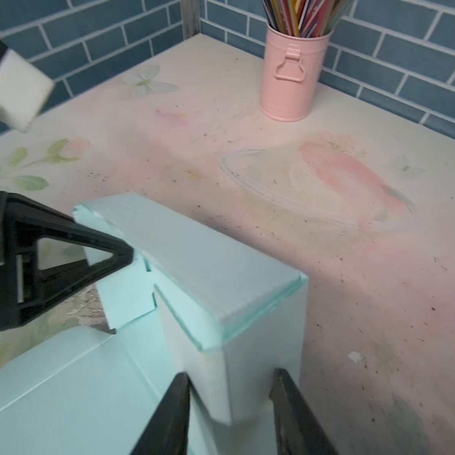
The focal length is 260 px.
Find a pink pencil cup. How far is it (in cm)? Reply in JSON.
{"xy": [294, 55], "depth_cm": 35.8}
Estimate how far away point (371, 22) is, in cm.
43.4
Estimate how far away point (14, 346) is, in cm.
24.9
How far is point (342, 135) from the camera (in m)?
0.43
